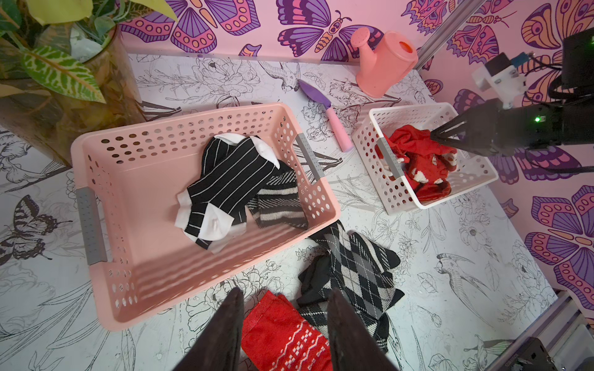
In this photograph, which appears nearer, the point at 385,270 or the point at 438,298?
the point at 385,270

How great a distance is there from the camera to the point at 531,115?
289 mm

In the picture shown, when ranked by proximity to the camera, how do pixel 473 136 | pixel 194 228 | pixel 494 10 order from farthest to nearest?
pixel 494 10 → pixel 473 136 → pixel 194 228

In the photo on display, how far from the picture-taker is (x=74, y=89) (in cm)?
15.0

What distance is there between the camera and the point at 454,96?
676 millimetres

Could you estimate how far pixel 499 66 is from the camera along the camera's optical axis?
332 millimetres

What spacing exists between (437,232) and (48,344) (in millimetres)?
654

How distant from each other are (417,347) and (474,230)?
32.3 centimetres

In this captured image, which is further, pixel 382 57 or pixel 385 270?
pixel 382 57

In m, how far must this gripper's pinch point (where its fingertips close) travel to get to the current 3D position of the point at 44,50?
0.224

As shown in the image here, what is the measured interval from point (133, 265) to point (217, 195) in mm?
136

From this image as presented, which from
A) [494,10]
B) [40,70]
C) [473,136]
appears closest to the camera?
[40,70]

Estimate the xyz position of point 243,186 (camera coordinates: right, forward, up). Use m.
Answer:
(-0.071, 0.344, -0.007)

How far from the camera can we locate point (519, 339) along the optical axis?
0.428 m

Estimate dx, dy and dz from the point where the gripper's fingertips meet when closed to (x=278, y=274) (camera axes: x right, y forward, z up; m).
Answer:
(-0.014, 0.237, -0.087)

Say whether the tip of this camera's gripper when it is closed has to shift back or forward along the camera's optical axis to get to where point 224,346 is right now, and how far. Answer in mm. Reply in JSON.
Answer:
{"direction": "back", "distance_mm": 29}

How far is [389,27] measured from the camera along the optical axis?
595 mm

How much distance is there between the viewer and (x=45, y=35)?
156mm

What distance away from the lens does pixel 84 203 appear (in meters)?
0.219

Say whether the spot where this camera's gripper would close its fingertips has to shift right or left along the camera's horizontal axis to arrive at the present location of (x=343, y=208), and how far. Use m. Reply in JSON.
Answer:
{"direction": "right", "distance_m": 0.113}

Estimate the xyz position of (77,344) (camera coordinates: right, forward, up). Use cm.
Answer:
(-23.7, 23.5, -17.3)

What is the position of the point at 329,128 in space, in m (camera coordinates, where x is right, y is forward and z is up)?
(0.099, 0.490, 0.118)

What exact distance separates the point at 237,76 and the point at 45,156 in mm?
343

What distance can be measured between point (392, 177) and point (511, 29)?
1.734ft

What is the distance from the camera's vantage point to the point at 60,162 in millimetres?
295

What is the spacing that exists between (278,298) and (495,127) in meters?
0.397
